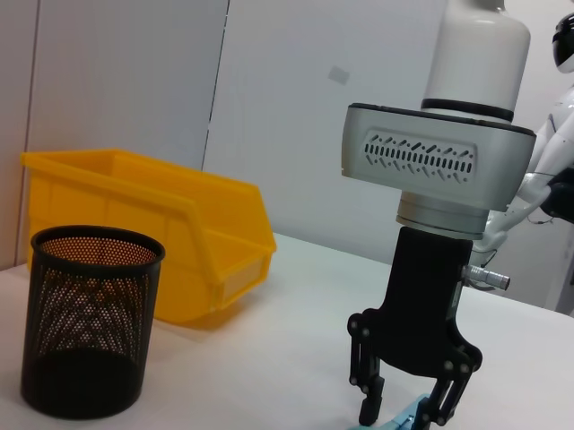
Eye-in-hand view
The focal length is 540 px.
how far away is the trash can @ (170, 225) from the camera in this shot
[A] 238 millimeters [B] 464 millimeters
[B] 464 millimeters
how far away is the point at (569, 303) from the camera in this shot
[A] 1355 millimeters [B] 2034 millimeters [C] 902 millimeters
[B] 2034 millimeters
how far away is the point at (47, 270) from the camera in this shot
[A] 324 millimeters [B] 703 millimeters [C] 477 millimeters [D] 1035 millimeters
[A] 324 millimeters
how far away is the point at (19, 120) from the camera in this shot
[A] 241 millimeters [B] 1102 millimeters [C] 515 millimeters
[C] 515 millimeters
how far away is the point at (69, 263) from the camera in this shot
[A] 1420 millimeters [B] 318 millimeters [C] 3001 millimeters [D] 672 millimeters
[B] 318 millimeters
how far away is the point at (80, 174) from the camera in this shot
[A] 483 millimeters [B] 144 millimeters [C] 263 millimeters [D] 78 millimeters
[A] 483 millimeters
